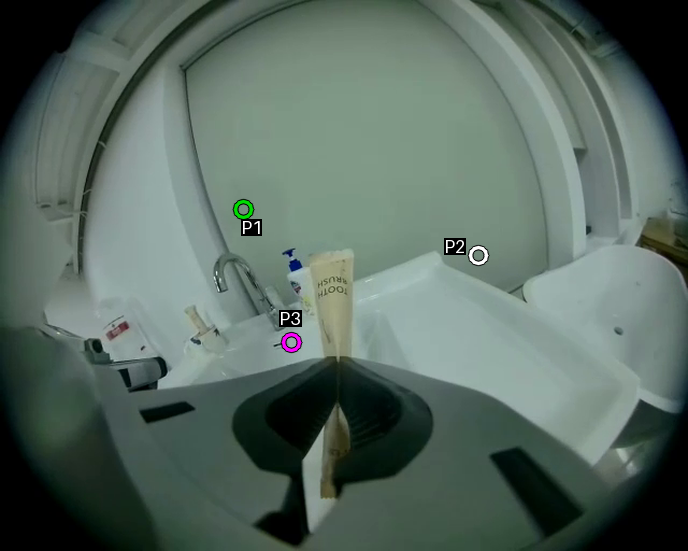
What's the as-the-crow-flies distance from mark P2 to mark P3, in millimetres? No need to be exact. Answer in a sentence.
Going straight from mark P2 to mark P3 covers 771 mm.
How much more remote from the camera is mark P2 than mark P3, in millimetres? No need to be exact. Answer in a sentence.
Mark P2 sits deeper in the scene than mark P3, by 147 mm.
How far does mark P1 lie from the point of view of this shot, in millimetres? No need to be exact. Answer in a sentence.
The depth of mark P1 is 569 mm.
